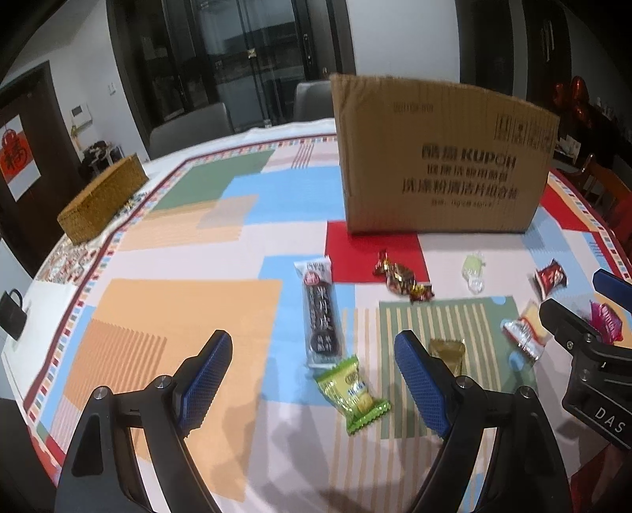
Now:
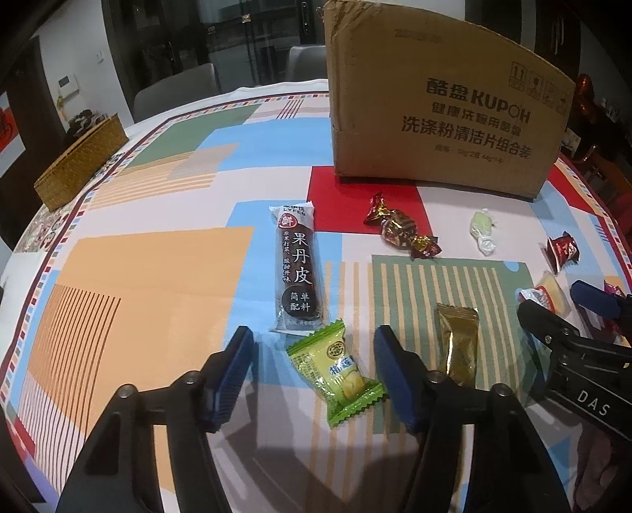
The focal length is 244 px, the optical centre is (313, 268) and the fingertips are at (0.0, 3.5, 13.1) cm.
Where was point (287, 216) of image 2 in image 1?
[311, 273]
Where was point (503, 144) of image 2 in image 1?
[491, 190]
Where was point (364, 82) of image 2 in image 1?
[369, 154]
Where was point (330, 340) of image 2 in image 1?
[347, 370]
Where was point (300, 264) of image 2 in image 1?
[323, 314]
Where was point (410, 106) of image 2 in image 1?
[409, 170]
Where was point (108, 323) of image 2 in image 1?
[155, 360]
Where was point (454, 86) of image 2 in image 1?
[446, 148]
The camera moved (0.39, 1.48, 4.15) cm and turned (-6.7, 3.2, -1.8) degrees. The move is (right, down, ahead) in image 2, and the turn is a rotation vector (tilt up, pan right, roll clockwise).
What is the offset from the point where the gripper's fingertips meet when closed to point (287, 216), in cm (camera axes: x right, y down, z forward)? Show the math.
In image 1: (311, 273)
Lens distortion: small
Without the rotation = (311, 273) rotated by (6.7, -3.2, 1.8) degrees = (298, 244)
Shift in y = 244 - 216 = 28 px
Pixels from centre = 244 - 268 = -24 px
Depth = (focal length * move down - pixels from centre * move ahead) / shift = (244 * 1.48 - (-24) * 4.15) / 28 = (361.12 - (-99.6)) / 28 = 460.72 / 28 = 16.5 cm
Right of the camera = (x - centre x) * depth / focal length = (287 - 313) * 16.5 / 244 = -1.8 cm
Down from the camera = (y - centre y) * depth / focal length = (216 - 268) * 16.5 / 244 = -3.5 cm
From the fingertips = (right, down, depth) - fingertips = (-1.8, -3.5, 16.5) - (0.0, 3.5, 13.1) = (-1.8, -7.0, 3.4) cm
Would closing now pinch that exact spot? no
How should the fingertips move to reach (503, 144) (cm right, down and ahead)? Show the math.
In image 1: (491, 190)
Lens distortion: too large to triangulate
Depth: about 14.1 cm
Right of the camera: about 16.4 cm
Down from the camera: about -10.7 cm
From the fingertips = (right, down, depth) - fingertips = (16.4, -10.7, 14.1) - (0.0, 3.5, 13.1) = (16.4, -14.2, 1.0) cm
Would closing now pinch that exact spot? no
